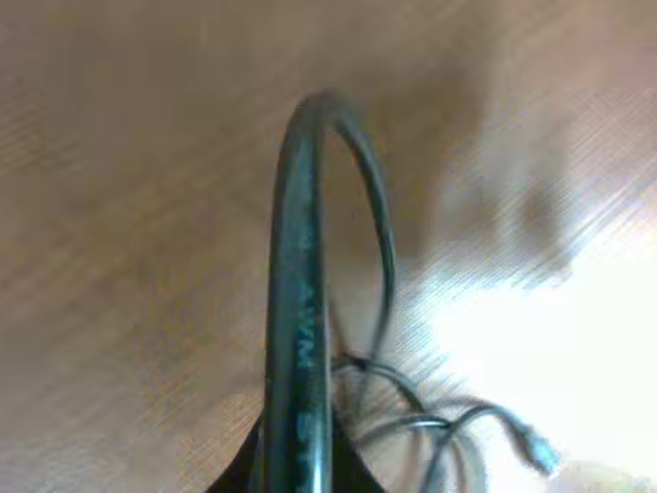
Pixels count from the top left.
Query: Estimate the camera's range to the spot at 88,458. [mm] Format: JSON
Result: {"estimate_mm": 186}
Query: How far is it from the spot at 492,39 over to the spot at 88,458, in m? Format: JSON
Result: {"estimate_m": 0.293}
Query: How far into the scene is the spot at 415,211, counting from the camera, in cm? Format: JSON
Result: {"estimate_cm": 24.2}
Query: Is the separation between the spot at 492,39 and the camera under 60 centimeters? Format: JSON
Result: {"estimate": true}
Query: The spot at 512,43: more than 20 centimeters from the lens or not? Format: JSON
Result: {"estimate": true}
